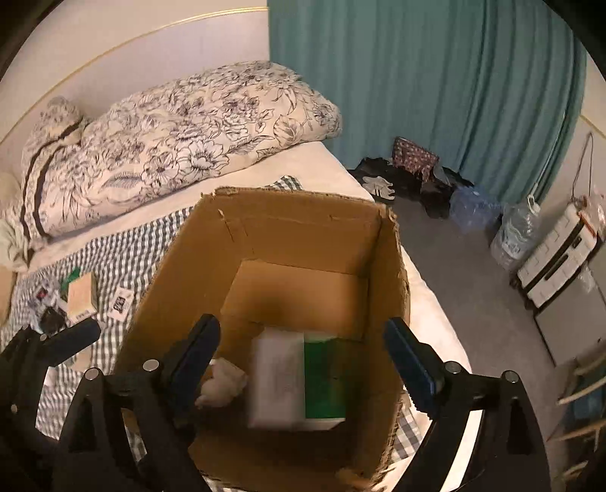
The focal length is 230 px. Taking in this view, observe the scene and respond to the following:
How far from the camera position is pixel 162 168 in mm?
470

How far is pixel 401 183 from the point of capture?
1476 mm

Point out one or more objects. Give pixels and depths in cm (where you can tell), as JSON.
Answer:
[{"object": "open cardboard box", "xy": [295, 227], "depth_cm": 29.3}, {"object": "teal curtain", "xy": [417, 76], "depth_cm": 109.1}, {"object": "green-and-white carton", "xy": [299, 382]}, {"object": "floral duvet", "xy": [182, 140], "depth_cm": 48.8}, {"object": "white plush toy", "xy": [224, 382]}]

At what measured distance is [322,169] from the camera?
1.841ft

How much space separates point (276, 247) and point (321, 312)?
0.368 feet

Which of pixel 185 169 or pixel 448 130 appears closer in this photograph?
pixel 185 169

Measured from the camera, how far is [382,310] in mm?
226

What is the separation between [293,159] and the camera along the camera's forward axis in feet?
1.963

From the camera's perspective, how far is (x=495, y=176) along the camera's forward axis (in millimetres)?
1293

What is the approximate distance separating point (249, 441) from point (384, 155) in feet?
6.015

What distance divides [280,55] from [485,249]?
1.650m

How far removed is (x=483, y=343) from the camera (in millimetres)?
829

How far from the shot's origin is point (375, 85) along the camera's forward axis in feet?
3.693

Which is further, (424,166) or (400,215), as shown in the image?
(424,166)

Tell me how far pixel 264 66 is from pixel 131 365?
0.917m

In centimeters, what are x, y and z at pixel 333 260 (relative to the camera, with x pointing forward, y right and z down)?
(33.0, 4.3, 0.9)

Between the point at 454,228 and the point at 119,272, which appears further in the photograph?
the point at 454,228

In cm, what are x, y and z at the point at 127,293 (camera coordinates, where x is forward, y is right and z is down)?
(34.5, -33.0, 7.4)
